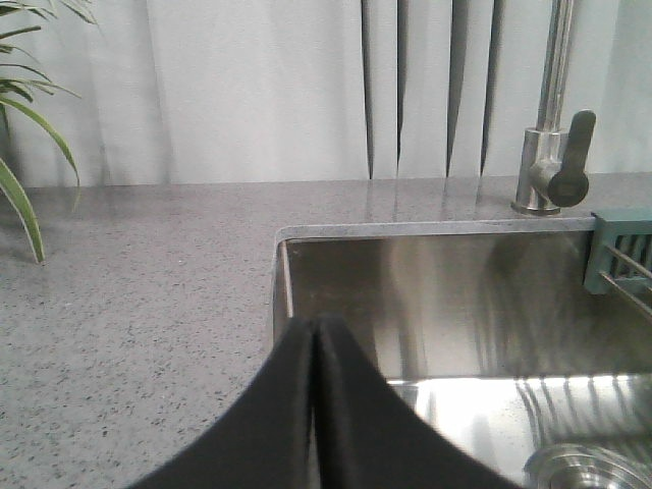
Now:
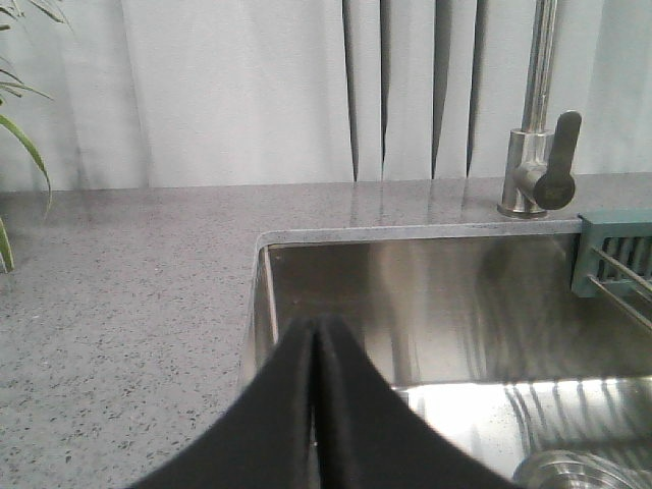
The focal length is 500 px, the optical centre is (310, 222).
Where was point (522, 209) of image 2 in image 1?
[535, 206]
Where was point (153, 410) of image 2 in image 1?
[182, 390]
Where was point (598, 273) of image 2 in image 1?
[611, 270]
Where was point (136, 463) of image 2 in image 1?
[168, 438]
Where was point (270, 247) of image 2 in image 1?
[288, 241]
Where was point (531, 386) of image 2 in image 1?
[542, 381]
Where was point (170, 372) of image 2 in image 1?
[197, 356]
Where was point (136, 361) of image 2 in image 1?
[164, 345]
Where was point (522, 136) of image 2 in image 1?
[536, 134]
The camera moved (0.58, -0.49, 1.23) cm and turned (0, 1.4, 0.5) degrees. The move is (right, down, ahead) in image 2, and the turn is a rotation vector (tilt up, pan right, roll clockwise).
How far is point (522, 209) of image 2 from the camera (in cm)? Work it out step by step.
Same point in image 1: (535, 206)
Lens distortion: small
Corrected for the turn = (535, 206) rotated by (0, -1.4, -0.5) degrees = (520, 204)
Disparity in y = 204 - 209 = -5 px, too small to triangulate
Depth by eye: about 51.9 cm
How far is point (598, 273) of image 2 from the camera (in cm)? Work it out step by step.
Same point in image 1: (611, 270)
Lens distortion: small
Corrected for the turn = (611, 270) rotated by (0, -1.4, -0.5) degrees = (595, 267)
Disparity in y = 267 - 273 = -6 px, too small to triangulate
Depth by eye: about 51.0 cm
